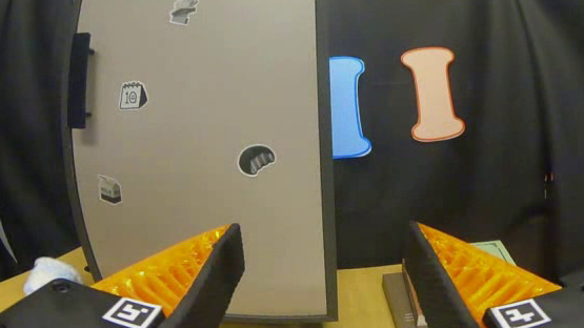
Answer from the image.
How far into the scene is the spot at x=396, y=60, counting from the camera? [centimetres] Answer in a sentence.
From where the picture was taken, the spot at x=396, y=60 is about 89.1 centimetres away.

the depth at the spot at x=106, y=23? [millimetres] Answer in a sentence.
Relative to the camera, the spot at x=106, y=23 sits at a depth of 395 millimetres.

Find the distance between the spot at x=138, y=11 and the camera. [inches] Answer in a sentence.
From where the picture was taken, the spot at x=138, y=11 is about 15.4 inches away.

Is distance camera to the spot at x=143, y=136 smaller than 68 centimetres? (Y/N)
Y

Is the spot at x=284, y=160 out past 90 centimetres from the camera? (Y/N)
N

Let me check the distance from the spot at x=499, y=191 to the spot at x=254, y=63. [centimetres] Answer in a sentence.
The spot at x=499, y=191 and the spot at x=254, y=63 are 85.2 centimetres apart.

